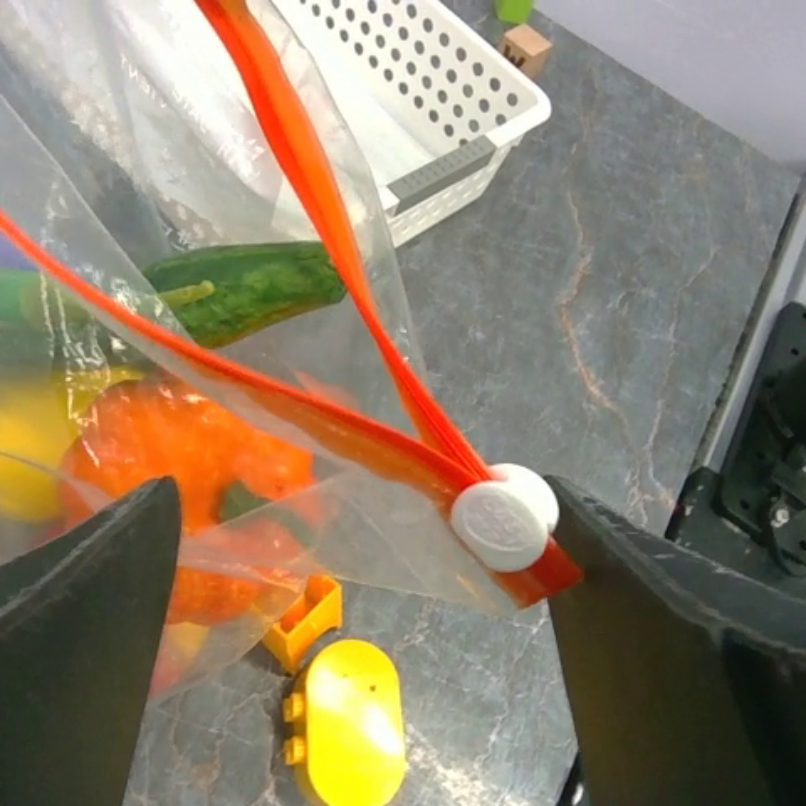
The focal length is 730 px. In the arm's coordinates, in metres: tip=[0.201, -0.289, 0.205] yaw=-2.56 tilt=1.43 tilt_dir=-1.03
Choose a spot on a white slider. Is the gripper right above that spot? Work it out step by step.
White slider: at (506, 507)
Where the gripper would land: (258, 679)
Offset right in the image ~ 0.013 m
Offset up in the image ~ -0.018 m (measured in the arm's xy plane; from this camera angle, the point appears above the landing spot)
Image right, in the arm's axes = (cos(yaw), sin(yaw)) = (cos(-2.56), sin(-2.56)) = (-0.836, -0.549)
Image up, in the arm's axes = (-sin(yaw), cos(yaw)) = (0.549, -0.836)
Move = offset right * image right + offset up * image up = 0.013 * (-0.836, -0.549) + (-0.018) * (0.549, -0.836) = (-0.021, 0.008) m
Target = tip + move = (0.201, -0.289) + (-0.021, 0.008) = (0.180, -0.281) m
Distance to move = sqrt((-0.021)**2 + 0.008**2) = 0.022 m
Lined up (within 0.02 m)? 0.022 >= 0.02, so no
